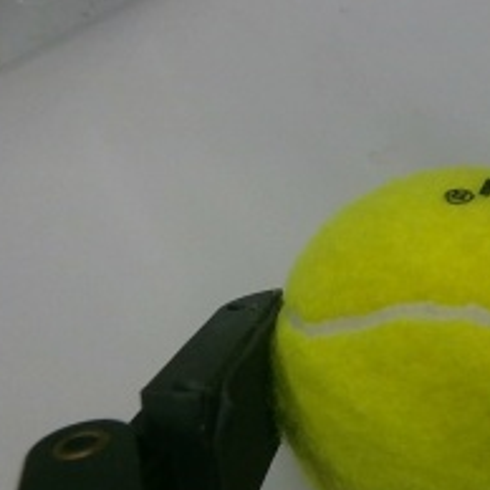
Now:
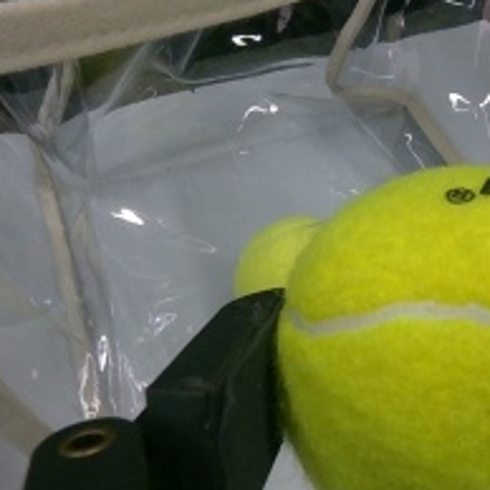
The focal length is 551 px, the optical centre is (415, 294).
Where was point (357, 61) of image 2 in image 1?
out of view
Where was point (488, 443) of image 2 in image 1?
moved
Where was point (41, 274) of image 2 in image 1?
out of view
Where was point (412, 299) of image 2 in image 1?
moved
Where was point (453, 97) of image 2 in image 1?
out of view
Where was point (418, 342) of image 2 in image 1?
moved
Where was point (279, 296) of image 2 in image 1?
on the gripper
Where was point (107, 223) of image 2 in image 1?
out of view
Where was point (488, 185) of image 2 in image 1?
on the gripper
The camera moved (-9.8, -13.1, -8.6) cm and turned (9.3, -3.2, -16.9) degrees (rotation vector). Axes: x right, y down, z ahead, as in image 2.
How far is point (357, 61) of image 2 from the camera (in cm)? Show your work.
Same point in image 1: out of view, so can't triangulate
Estimated depth ≈ 37.0 cm
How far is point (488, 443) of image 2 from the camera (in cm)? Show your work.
Same point in image 1: it moved, so can't triangulate
Estimated depth ≈ 7.1 cm
